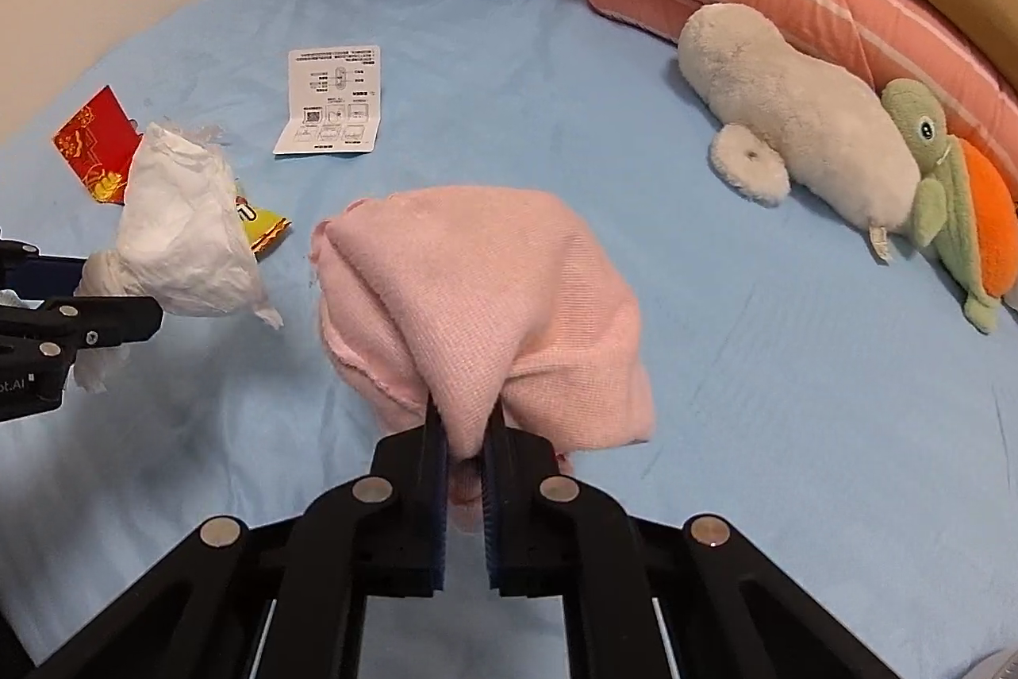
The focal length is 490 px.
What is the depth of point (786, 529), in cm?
20.5
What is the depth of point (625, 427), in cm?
11.9
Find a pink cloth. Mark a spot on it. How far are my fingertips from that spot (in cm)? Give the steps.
Where the fingertips would meet: pixel (465, 409), depth ≈ 12.9 cm
Pink cloth: pixel (468, 295), depth ≈ 11.6 cm
Forward = object depth − fingertip depth = 11.6 − 12.9 = -1.3 cm
Right of the fingertips ≈ 0.1 cm
Down from the fingertips ≈ -3.2 cm
Distance = √(forward² + right² + down²) = √((-1.3)² + 0.1² + (-3.2)²) = 3.5 cm
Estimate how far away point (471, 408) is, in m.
0.11
